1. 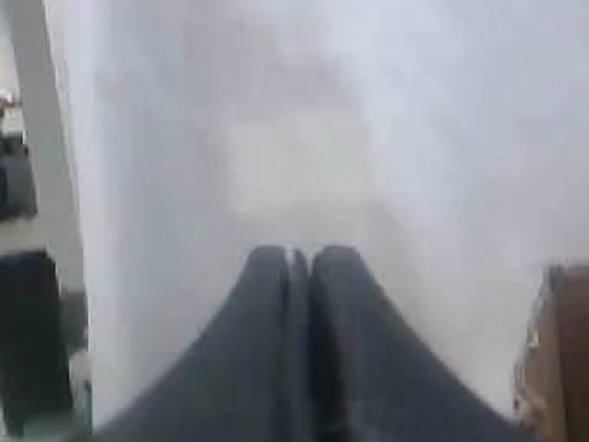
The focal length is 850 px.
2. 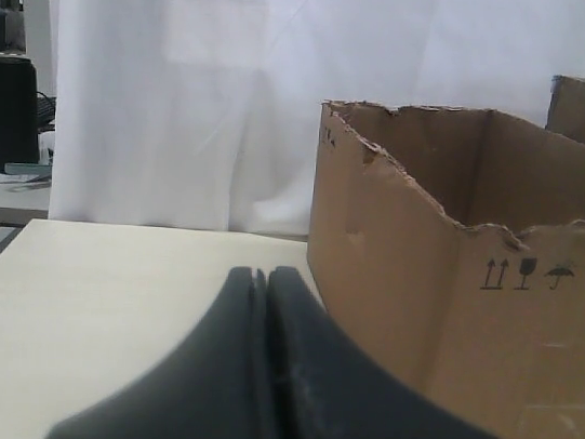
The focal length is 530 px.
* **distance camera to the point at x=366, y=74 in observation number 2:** 63.4 cm
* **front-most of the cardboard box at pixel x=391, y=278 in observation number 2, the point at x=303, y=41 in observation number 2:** The cardboard box at pixel x=391, y=278 in observation number 2
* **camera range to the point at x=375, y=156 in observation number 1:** 65.0 cm
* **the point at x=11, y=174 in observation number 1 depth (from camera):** 358.5 cm
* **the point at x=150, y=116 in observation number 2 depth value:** 60.5 cm
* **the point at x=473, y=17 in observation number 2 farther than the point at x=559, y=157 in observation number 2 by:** 9.0 cm
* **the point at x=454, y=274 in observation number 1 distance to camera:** 67.3 cm
